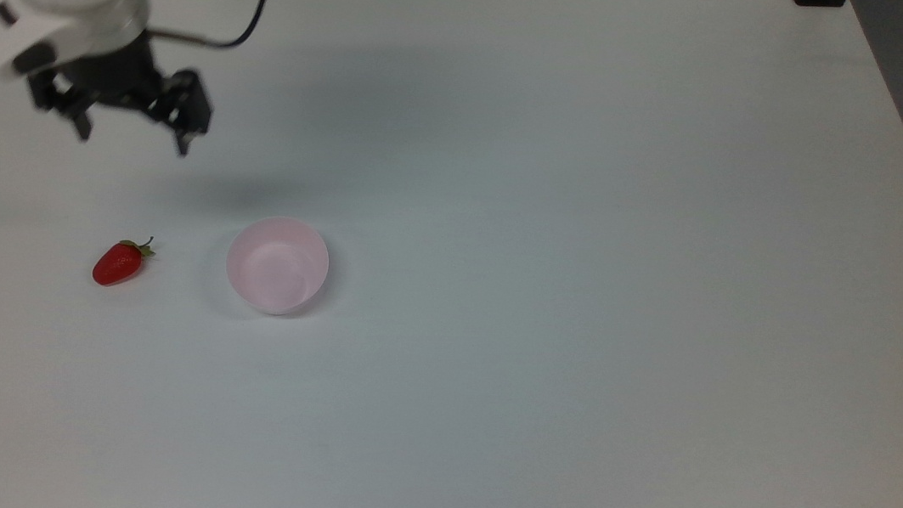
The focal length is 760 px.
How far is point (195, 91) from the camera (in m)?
0.638
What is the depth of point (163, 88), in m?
0.635
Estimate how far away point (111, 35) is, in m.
0.537
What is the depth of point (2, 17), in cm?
51.8
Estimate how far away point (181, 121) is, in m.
0.673
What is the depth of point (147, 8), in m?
0.557
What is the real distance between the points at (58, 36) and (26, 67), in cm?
3.3
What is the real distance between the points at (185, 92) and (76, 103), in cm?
10.2
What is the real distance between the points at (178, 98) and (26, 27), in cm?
14.1
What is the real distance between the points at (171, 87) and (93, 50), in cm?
9.5
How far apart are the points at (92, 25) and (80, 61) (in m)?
0.051
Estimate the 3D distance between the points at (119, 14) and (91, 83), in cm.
7.9
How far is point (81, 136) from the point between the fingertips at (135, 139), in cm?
4.8
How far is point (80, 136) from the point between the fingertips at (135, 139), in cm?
4.9
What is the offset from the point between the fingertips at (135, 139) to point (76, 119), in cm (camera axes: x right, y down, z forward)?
-4.2, -1.2, -3.8
